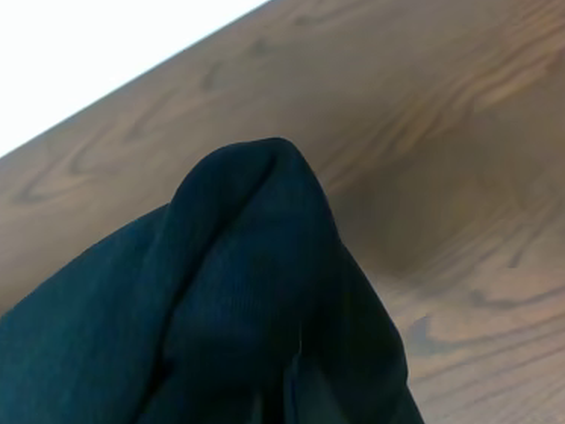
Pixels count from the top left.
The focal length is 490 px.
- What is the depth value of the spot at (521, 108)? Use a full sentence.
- The distance from the camera to the spot at (521, 108) is 57.5 cm.
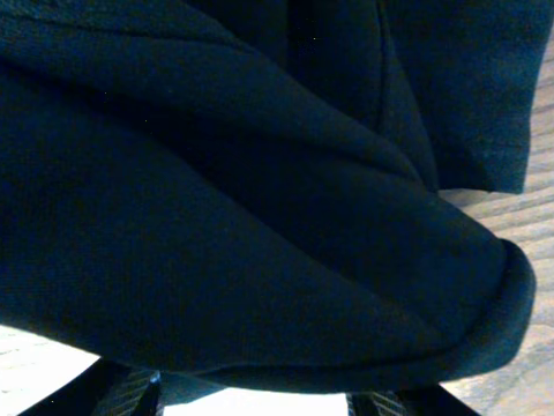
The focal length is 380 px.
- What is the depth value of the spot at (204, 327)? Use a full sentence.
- The distance from the camera to the spot at (204, 327) is 6.4 cm.
